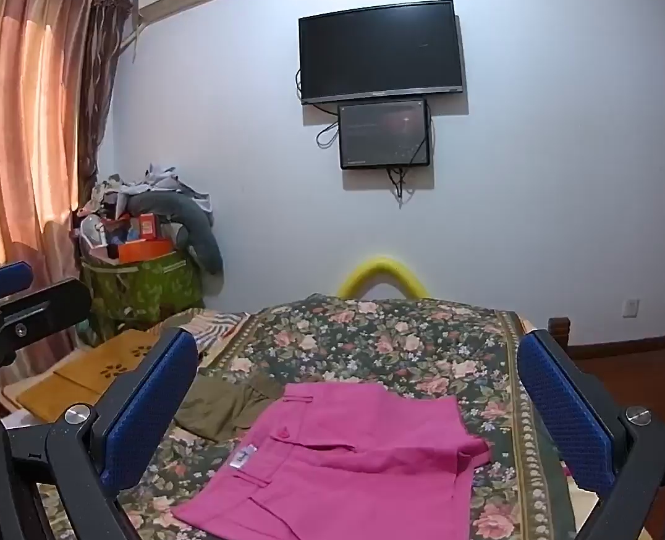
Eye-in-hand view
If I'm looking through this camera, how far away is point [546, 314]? about 1.60 m
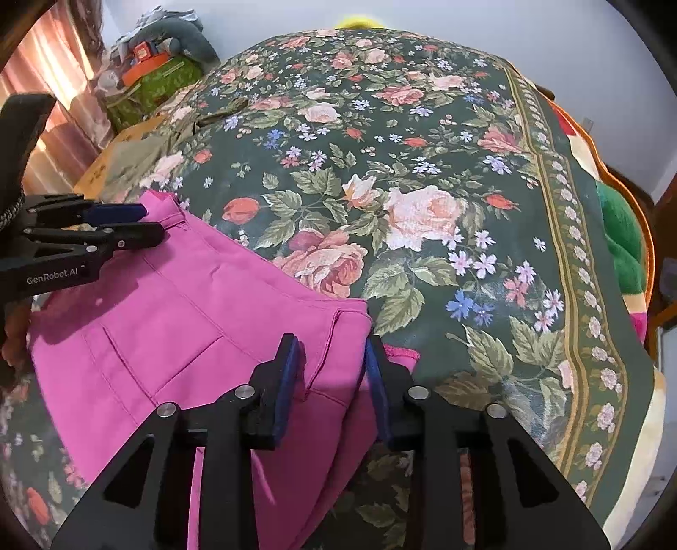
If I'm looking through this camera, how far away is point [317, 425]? about 0.09 m
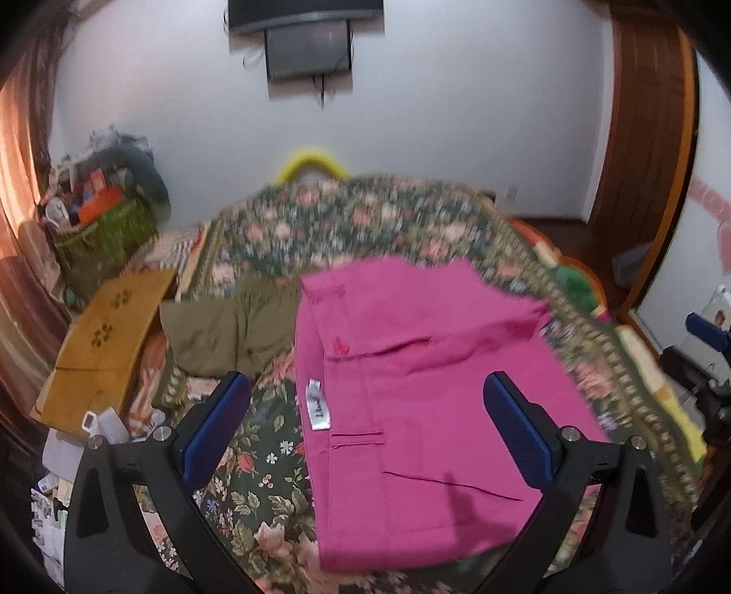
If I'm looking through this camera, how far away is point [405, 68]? about 1.07 m
